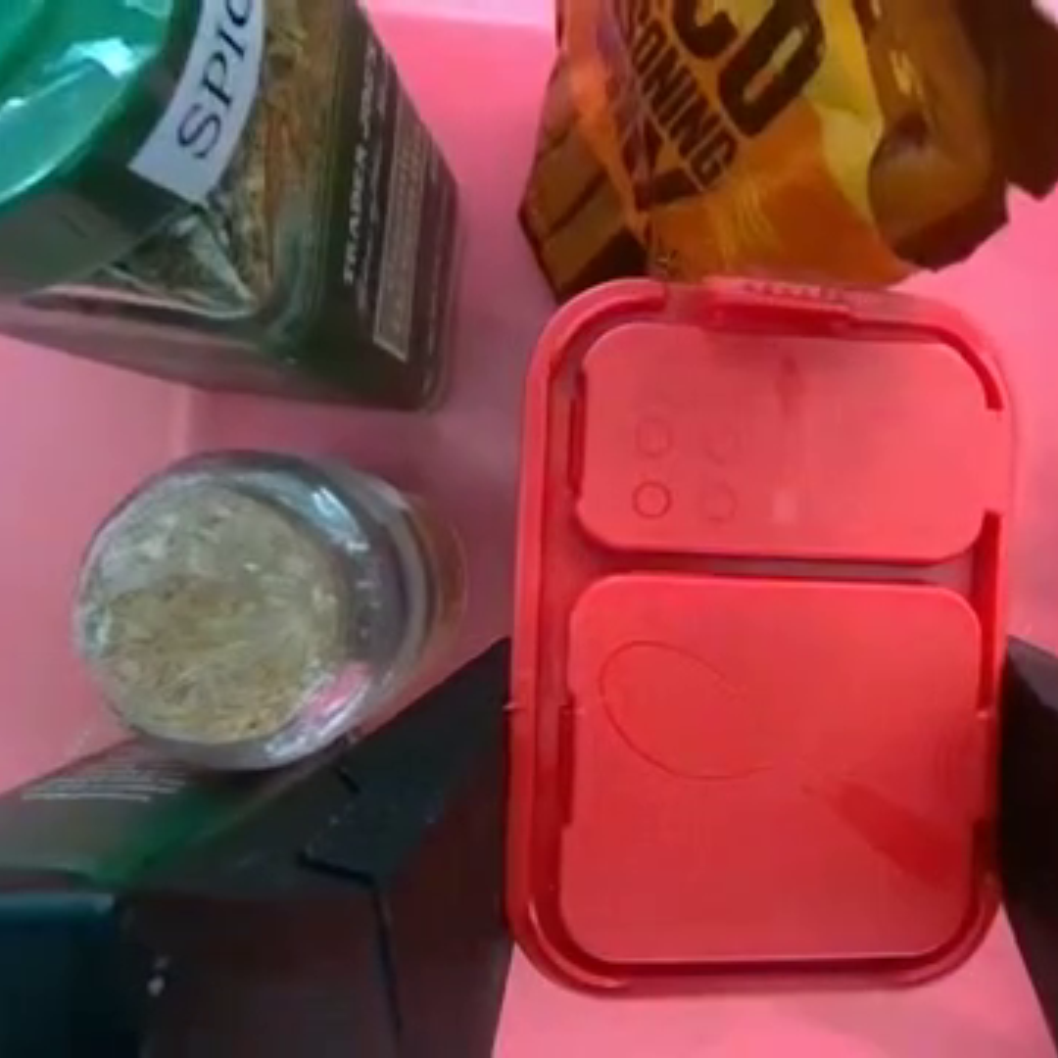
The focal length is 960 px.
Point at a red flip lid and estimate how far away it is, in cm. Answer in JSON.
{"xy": [768, 445], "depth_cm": 8.6}
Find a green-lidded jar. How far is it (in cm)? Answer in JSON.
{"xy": [133, 177], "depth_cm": 7.0}
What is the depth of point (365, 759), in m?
0.075
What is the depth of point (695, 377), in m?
0.085
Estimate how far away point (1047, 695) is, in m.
0.090
